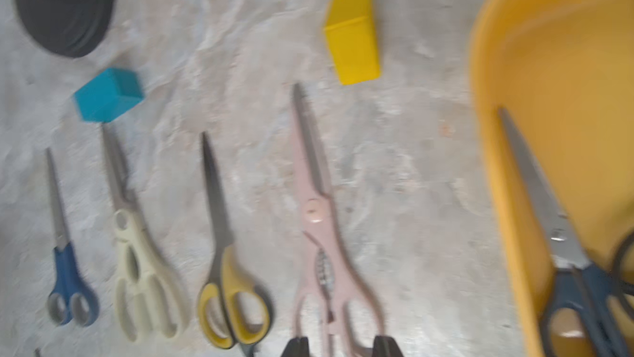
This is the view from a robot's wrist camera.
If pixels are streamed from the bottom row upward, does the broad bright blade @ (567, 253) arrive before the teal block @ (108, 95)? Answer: yes
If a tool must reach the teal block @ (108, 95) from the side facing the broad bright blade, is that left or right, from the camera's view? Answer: right
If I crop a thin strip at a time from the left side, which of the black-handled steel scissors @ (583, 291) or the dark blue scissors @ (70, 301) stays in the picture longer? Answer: the black-handled steel scissors
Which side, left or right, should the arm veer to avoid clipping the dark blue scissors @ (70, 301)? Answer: right
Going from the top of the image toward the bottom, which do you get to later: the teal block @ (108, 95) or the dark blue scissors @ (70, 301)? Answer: the dark blue scissors
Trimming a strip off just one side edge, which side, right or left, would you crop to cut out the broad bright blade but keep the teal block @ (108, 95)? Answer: right
